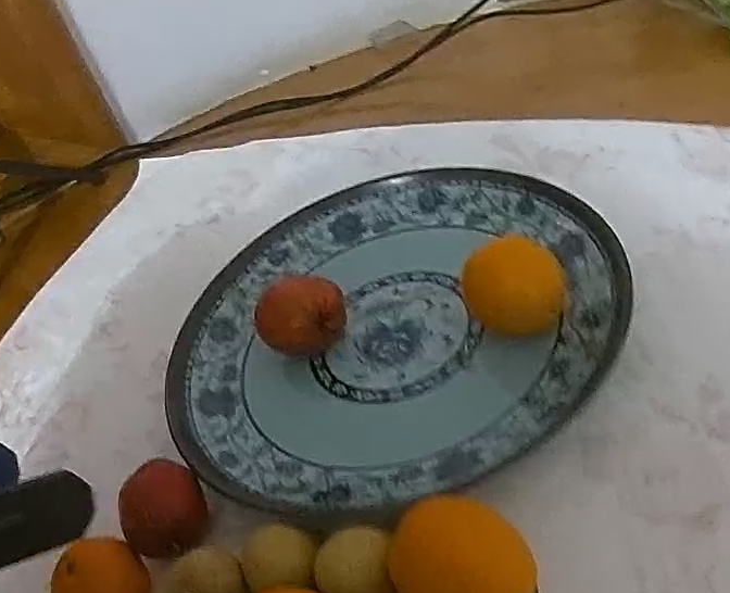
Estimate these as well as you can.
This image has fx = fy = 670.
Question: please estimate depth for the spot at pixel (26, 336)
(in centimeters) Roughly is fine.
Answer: I'd estimate 37cm.

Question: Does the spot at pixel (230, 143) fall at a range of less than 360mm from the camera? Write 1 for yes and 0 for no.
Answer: 0

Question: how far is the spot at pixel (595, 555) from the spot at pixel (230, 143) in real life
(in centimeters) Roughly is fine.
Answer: My estimate is 39cm.

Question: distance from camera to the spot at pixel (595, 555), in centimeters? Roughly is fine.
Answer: The spot at pixel (595, 555) sits about 17cm away.

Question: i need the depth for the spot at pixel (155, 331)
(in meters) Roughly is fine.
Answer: It's 0.32m away.

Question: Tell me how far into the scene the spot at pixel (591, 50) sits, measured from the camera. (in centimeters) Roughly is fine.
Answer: 43cm from the camera.

